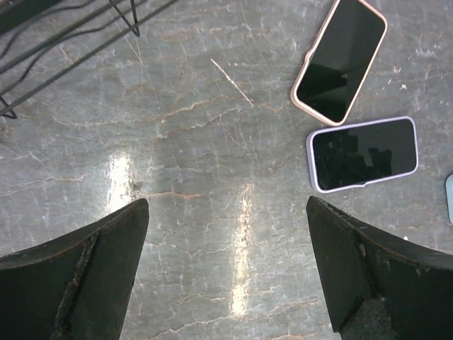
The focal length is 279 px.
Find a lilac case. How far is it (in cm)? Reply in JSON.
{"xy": [362, 153], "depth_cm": 34.0}
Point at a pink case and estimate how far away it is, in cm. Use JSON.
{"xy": [339, 58], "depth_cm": 32.8}
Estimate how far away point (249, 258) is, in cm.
32.6
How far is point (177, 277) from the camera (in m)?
0.31
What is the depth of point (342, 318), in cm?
10.5
